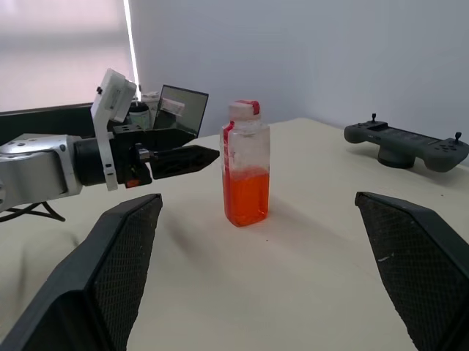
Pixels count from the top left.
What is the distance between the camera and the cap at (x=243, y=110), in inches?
13.7
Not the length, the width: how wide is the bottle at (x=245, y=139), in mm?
62
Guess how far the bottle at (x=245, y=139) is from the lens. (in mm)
349
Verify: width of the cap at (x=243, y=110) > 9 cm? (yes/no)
no
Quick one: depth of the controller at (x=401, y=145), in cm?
51.6
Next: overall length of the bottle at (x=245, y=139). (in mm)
162
